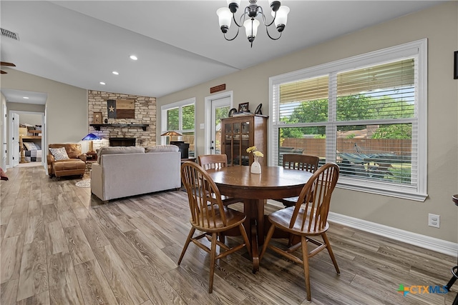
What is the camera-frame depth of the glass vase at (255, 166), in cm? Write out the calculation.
Opposite edges: (255, 156), (255, 174)
Real span across the line of sight ≈ 19.1 cm
Apparent span = 174 - 156 = 18 px
Focal length ≈ 210 px
Depth = focal length × real span / apparent span = 210 × 19.1 / 18 = 222.8 cm
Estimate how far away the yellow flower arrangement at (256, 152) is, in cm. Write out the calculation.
Opposite edges: (246, 149), (263, 156)
Real span across the line of sight ≈ 18.8 cm
Apparent span = √((263 - 246)² + (156 - 149)²) = 18 px
Depth = focal length × real span / apparent span = 210 × 18.8 / 18 = 219.3 cm
